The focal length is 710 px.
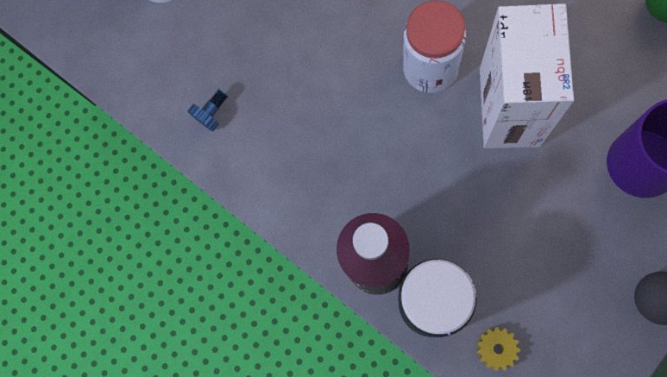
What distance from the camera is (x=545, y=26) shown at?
667 mm

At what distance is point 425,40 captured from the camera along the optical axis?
723 millimetres

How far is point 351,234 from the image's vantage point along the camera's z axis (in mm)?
644

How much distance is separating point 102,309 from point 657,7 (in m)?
1.15

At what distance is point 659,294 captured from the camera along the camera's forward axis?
714 millimetres

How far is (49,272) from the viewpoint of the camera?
1.47m

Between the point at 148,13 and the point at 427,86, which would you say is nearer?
the point at 427,86

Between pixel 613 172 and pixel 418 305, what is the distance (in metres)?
0.29

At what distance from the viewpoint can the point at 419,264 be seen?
0.68 meters

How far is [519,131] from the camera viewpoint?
2.451 ft

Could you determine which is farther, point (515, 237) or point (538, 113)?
point (515, 237)

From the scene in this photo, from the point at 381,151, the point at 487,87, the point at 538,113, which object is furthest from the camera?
the point at 381,151

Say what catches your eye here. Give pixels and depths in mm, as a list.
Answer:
- bolt (209, 110): 825 mm
- jar (437, 298): 654 mm

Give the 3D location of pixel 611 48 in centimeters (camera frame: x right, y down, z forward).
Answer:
(32.4, -16.3, 82.5)

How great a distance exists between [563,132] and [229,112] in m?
0.39

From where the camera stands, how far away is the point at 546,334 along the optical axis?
2.513 ft

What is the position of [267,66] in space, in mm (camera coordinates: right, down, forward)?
(-79, -147, 858)

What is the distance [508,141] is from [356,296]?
0.789 ft
